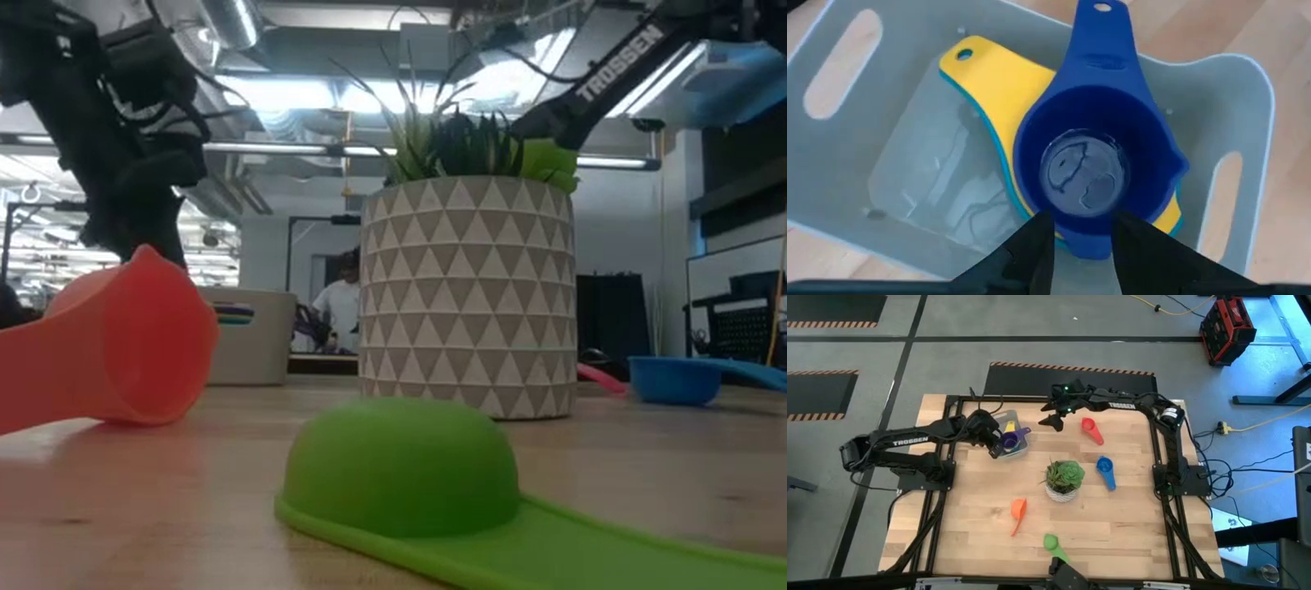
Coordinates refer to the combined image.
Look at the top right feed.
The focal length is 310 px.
### Nearer to the end effector: the grey basket at (834, 162) or the violet-blue cup at (1092, 172)?
That's the violet-blue cup.

### I need the offset from my fingertips to the yellow cup at (999, 82) along my own left/right, up/down and forward/back axes.
You'd move 3.8cm to the left, 4.2cm up and 6.3cm forward.

